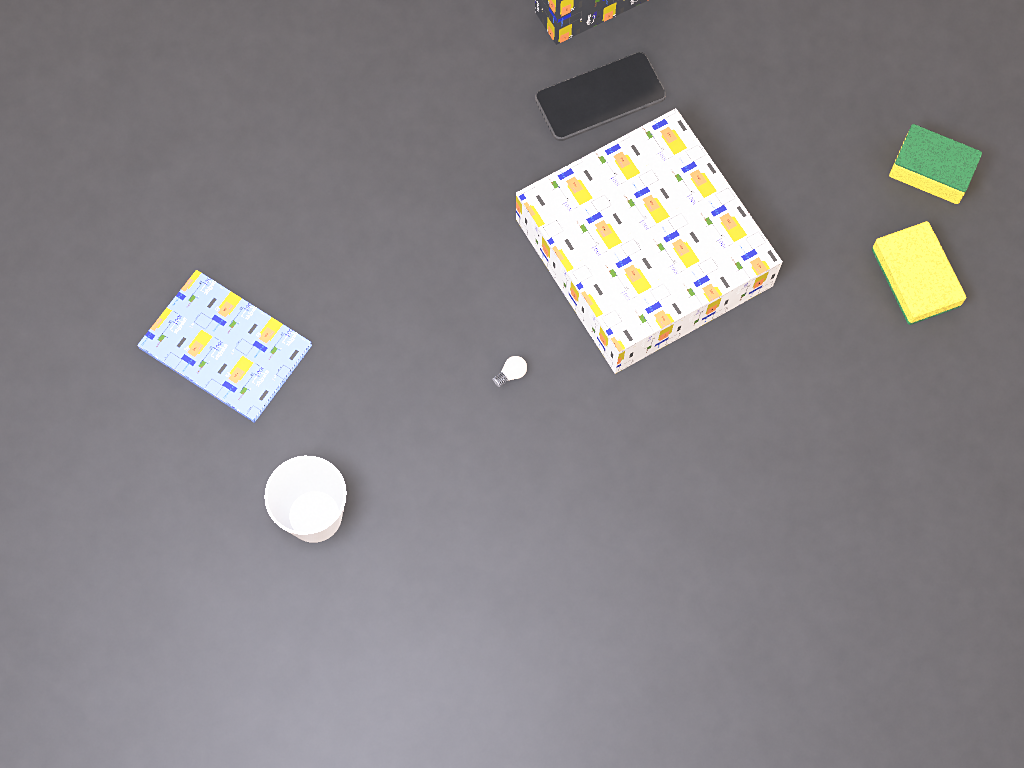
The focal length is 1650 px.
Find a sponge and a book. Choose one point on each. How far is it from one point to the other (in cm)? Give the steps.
Sponge: pixel (918, 273), depth ≈ 199.8 cm
Book: pixel (225, 345), depth ≈ 198.4 cm
Gap in the image plane ≈ 84.1 cm
Depth gap = 199.8 - 198.4 = 1.4 cm
Distance = √(gap in the image plane² + depth gap²) = √(84.1² + 1.4²) = 84.1 cm
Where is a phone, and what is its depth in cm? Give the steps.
Location: (600, 96)
Edge pixels: (544, 118), (656, 74)
Size in the image = √((656 - 544)² + (118 - 74)²) = 120 px
Real size ≈ 15.6 cm
Distance from the camera = focal length · real size / size in the image = 1650 · 15.6 / 120 = 214.5 cm
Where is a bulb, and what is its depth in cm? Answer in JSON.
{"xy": [511, 370], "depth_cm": 196.1}
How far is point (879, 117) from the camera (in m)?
2.101
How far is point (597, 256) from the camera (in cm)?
195.3
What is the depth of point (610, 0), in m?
2.104
